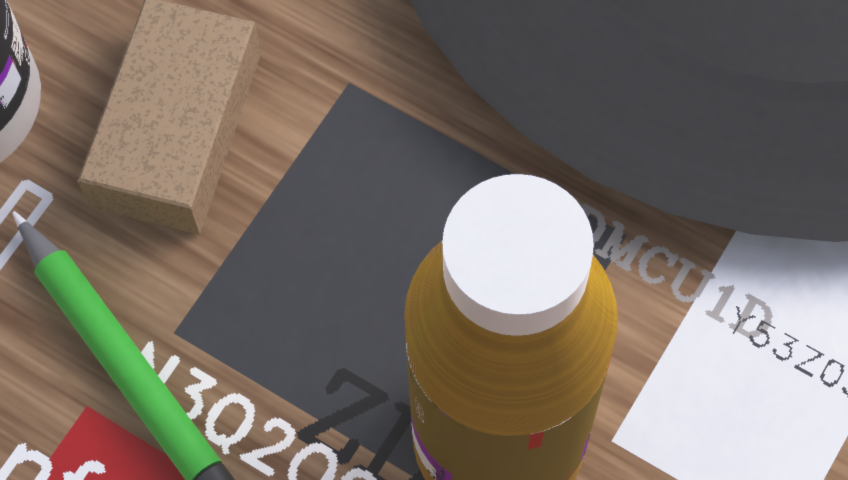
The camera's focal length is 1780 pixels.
1. Need depth of the box near (171,115) from the camera. (Unit: centimetres) Round it.
50cm
2. Depth reading at the bottle near (508,336) in centimetres? Round it.
37cm
3. What's the z-distance of the spot at (403,371) from the camera in centimetres? Round it.
49cm
4. Give the 3D distance separating the box near (171,115) and the bottle near (508,336). (Unit: centimetres) Round it.
17cm
5. What's the camera's distance to the spot at (641,120) in centimetres? Round it.
51cm
